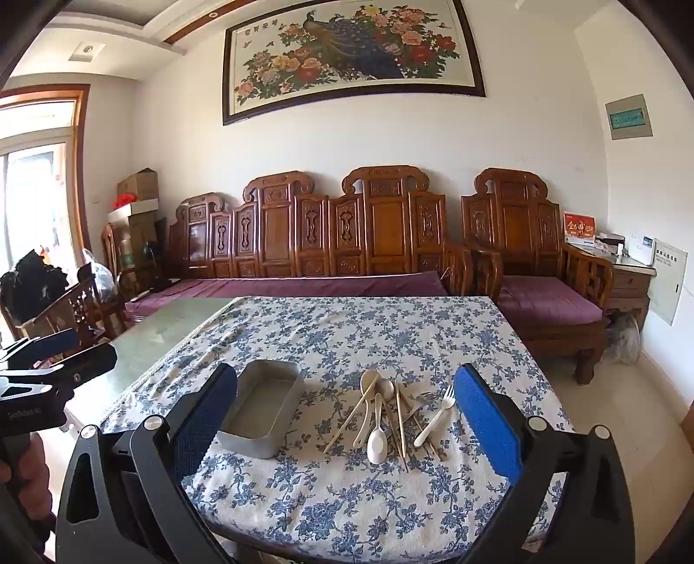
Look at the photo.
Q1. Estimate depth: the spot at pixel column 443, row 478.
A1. Roughly 299 mm

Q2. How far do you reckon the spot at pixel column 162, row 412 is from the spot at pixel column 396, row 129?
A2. Roughly 1725 mm

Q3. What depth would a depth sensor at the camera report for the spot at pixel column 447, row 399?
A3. Roughly 449 mm

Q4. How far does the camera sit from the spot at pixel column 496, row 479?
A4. Roughly 271 mm

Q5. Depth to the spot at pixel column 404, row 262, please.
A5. Roughly 1529 mm

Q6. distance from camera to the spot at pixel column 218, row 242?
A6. Roughly 1782 mm

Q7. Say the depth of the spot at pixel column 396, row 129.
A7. Roughly 1390 mm

